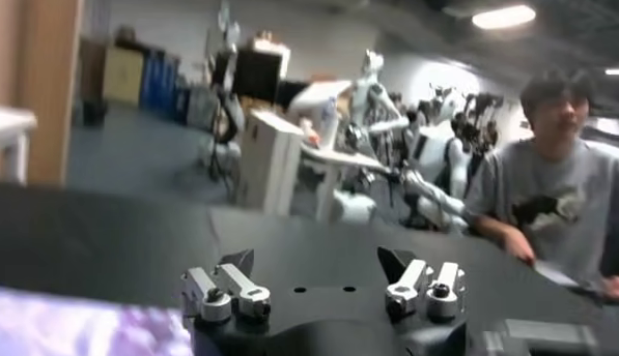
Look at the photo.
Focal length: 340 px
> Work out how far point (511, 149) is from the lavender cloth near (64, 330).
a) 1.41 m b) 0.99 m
a)
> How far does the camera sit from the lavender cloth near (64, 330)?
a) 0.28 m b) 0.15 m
a)
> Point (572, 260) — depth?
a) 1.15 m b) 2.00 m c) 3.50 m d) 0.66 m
a)
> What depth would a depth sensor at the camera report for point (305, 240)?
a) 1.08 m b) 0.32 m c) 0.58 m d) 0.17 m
c)
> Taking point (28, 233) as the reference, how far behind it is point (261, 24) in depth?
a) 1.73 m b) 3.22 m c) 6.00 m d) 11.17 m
c)
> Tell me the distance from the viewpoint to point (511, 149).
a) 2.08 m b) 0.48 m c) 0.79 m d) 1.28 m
d)
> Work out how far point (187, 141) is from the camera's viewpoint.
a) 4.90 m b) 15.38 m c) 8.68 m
a)
